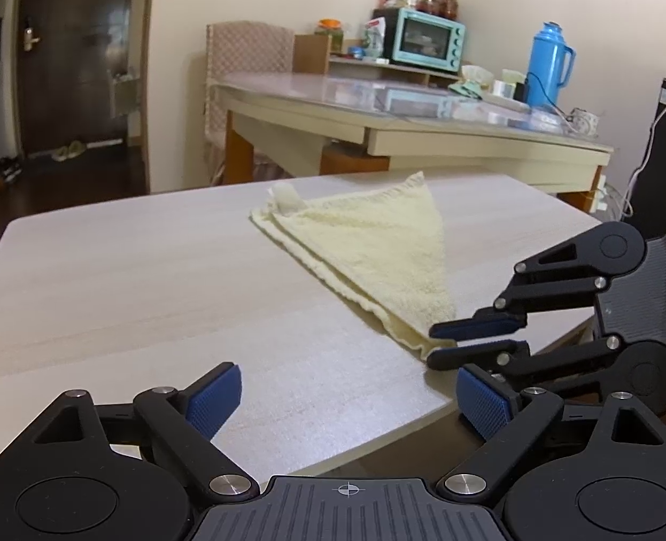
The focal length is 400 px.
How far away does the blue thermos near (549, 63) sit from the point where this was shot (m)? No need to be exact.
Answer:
1.06m
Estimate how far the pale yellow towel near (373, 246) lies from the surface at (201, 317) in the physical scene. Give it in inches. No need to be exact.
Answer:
7in
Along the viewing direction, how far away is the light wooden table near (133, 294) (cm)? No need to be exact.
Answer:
27cm
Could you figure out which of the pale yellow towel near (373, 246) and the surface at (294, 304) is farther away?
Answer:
The pale yellow towel near (373, 246)
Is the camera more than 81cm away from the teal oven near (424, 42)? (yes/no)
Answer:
Yes
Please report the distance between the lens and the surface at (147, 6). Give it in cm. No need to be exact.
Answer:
148cm
